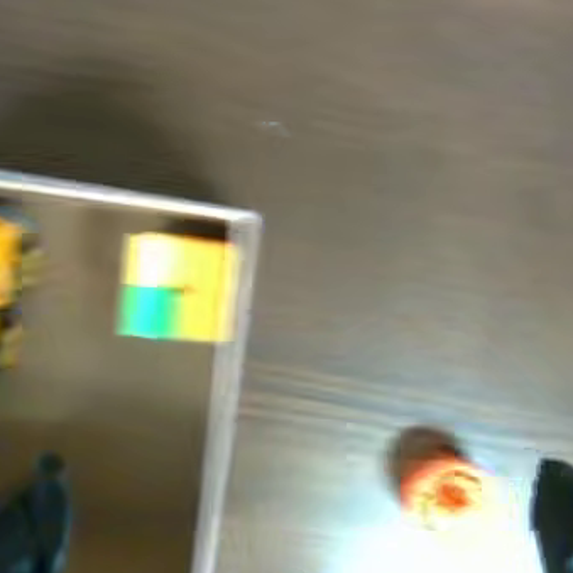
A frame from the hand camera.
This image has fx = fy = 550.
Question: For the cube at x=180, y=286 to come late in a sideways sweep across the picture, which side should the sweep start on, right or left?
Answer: right

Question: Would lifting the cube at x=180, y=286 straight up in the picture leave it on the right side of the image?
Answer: no

